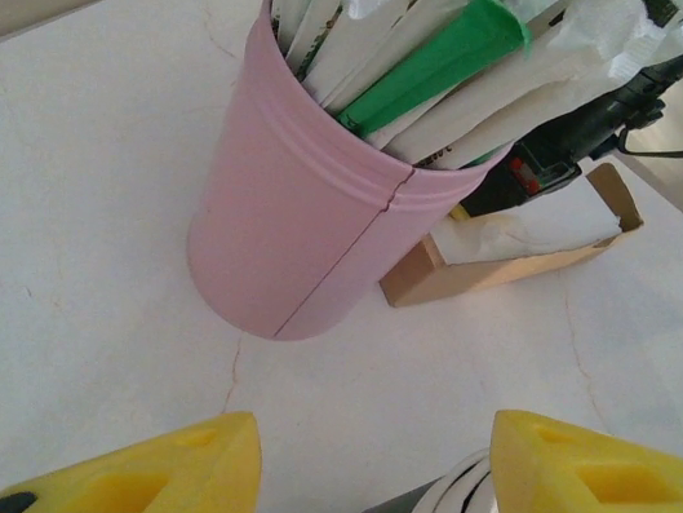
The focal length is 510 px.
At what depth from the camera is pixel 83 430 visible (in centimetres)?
22.4

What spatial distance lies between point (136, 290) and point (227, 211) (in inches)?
3.17

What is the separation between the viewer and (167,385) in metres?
0.246

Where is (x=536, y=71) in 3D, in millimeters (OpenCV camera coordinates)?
(40, -38, 102)

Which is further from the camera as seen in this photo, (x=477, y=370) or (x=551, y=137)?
(x=477, y=370)

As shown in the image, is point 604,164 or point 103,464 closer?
point 103,464

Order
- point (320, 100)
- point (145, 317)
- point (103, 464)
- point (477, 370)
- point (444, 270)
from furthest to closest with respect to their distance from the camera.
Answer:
point (477, 370) → point (444, 270) → point (145, 317) → point (320, 100) → point (103, 464)

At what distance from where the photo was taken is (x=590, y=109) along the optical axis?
0.789 ft

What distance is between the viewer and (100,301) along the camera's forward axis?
0.252 meters

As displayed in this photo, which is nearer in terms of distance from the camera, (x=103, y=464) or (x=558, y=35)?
(x=103, y=464)

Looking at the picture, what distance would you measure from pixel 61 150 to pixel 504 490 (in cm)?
28.2

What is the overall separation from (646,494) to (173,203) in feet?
0.884

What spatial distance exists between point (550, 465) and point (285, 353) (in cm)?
21.8

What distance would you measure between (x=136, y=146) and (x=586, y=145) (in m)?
0.251

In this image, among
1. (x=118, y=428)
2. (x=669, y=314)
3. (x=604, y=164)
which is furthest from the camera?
(x=669, y=314)

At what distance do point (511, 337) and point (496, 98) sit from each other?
0.855 ft

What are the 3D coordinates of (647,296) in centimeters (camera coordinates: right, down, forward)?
(26.7, 3.5, 42.8)

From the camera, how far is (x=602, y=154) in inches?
11.03

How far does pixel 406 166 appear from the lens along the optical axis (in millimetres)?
150

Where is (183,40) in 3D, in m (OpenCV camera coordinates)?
(-0.108, -0.149, 0.352)

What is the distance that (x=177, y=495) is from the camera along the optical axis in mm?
65

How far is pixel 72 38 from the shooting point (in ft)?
1.036

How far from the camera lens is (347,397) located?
10.97 inches
